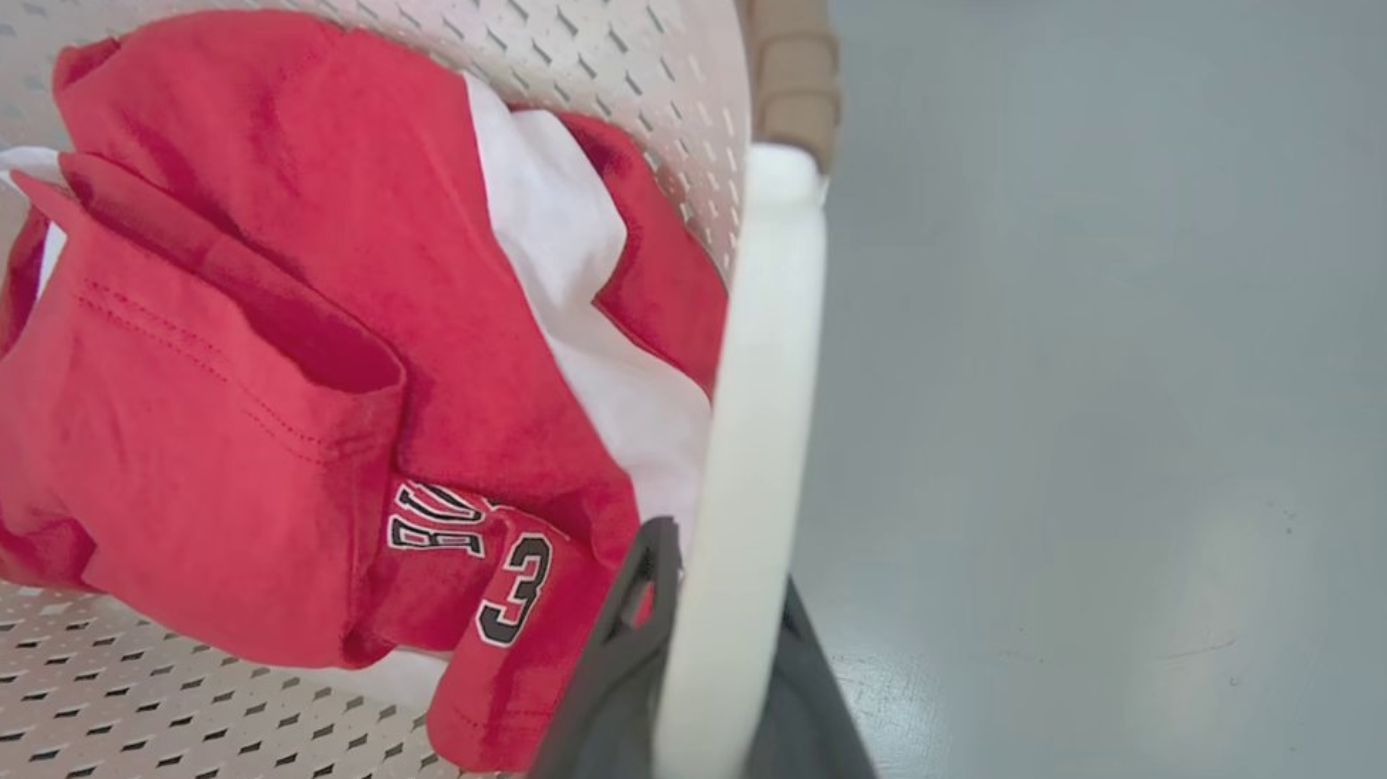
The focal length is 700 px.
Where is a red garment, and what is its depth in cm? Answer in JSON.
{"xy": [288, 454], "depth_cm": 14.9}
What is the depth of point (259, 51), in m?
0.15
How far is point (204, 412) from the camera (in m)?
0.15
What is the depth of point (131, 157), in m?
0.15
